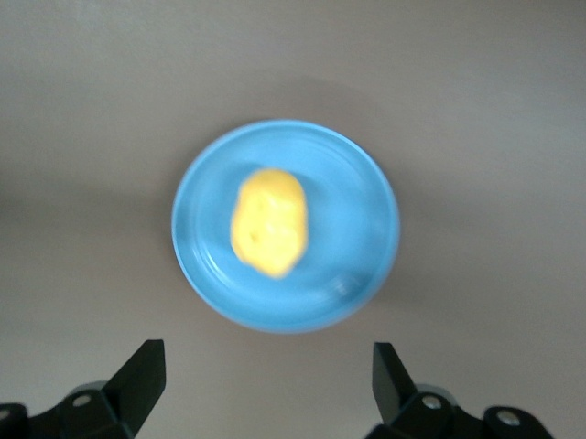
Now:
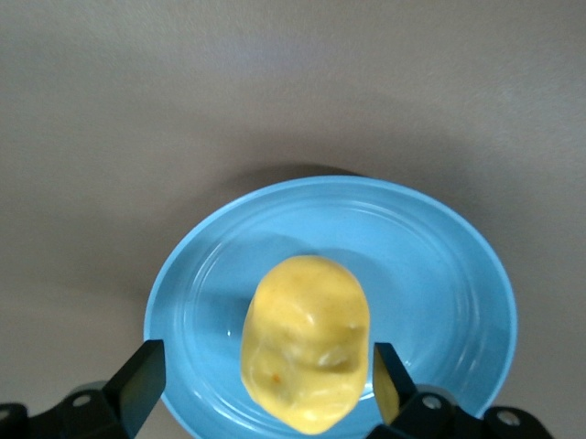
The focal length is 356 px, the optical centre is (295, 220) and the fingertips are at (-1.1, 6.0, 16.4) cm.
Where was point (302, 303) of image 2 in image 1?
[267, 190]
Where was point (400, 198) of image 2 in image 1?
[323, 136]
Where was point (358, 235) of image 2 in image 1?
[301, 162]
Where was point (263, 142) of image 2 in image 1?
[241, 103]
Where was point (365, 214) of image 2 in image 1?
[304, 148]
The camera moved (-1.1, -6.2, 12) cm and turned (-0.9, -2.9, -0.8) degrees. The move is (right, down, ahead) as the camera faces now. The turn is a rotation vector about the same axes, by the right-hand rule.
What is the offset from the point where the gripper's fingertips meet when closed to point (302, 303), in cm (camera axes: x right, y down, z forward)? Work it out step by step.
Match in image 1: (267, 190)
Lens distortion: small
Corrected for the turn = (267, 190) rotated by (0.9, 2.9, 0.8) degrees = (286, 184)
Parallax in y = 184 - 303 = -119 px
Pixels from centre = 184 - 220 = -36 px
Depth = (focal length * move down - pixels from centre * move ahead) / parallax = (356 * (-6.2) - (-36) * 12) / (-119) = (-2207.2 - (-432)) / (-119) = -1775.2 / (-119) = 14.9 cm
Right of the camera = (x - centre x) * depth / focal length = (302 - 295) * 14.9 / 356 = 0.3 cm
Down from the camera = (y - centre y) * depth / focal length = (303 - 220) * 14.9 / 356 = 3.5 cm
Offset = (right, down, depth) - fingertips = (0.3, 3.5, 14.9) - (-1.1, 6.0, 16.4) = (1.4, -2.5, -1.5) cm
Between the fingers? no
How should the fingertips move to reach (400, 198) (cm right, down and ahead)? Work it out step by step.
Match in image 1: (323, 136)
Lens distortion: small
Corrected for the turn = (323, 136) rotated by (0.9, 2.9, 0.8) degrees = (343, 130)
Parallax in y = 130 - 198 = -68 px
Pixels from centre = 130 - 220 = -90 px
Depth = (focal length * move down - pixels from centre * move ahead) / parallax = (356 * (-6.2) - (-90) * 12) / (-68) = (-2207.2 - (-1080)) / (-68) = -1127.2 / (-68) = 16.6 cm
Right of the camera = (x - centre x) * depth / focal length = (400 - 295) * 16.6 / 356 = 4.9 cm
Down from the camera = (y - centre y) * depth / focal length = (198 - 220) * 16.6 / 356 = -1.0 cm
Offset = (right, down, depth) - fingertips = (4.9, -1.0, 16.6) - (-1.1, 6.0, 16.4) = (6.0, -7.0, 0.2) cm
Between the fingers? no
